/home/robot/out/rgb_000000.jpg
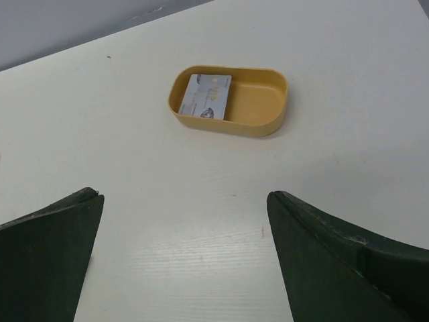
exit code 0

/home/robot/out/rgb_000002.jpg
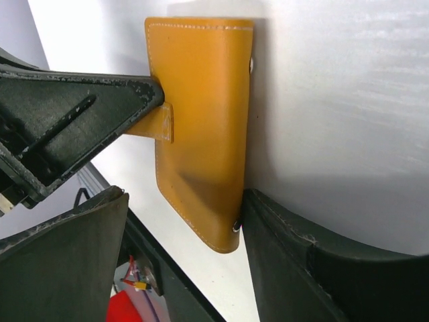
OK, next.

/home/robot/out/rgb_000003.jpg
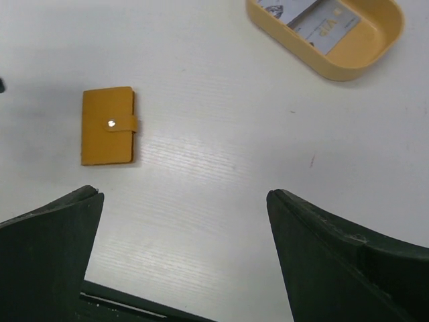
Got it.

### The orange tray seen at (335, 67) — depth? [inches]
Somewhere near 13.7in.

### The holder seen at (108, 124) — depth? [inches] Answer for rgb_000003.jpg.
The holder seen at (108, 124) sits about 14.6in away.

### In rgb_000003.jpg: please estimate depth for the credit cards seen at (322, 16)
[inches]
15.2in or so.

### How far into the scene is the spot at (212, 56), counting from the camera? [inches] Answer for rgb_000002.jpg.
Its depth is about 4.5in.

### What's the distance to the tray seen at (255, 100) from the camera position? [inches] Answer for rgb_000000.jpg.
It's roughly 18.9in from the lens.

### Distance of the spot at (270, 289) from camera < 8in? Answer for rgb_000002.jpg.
yep

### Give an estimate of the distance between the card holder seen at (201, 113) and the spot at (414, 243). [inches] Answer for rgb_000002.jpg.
Around 3.6in, point to point.

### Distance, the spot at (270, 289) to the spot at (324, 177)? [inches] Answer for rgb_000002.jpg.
1.8in

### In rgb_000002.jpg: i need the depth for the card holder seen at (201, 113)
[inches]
The depth is 5.2in.

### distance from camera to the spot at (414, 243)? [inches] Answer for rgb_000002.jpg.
It's 3.8in away.

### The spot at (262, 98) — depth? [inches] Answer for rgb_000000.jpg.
It's 18.9in away.

